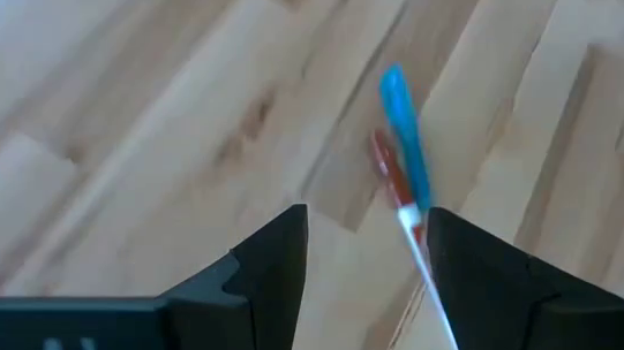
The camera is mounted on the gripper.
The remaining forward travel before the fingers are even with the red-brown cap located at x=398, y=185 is 10.0 cm.
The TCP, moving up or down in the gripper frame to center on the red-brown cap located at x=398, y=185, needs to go 3.1 cm down.
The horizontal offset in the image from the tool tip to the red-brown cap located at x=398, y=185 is 2.2 cm right.
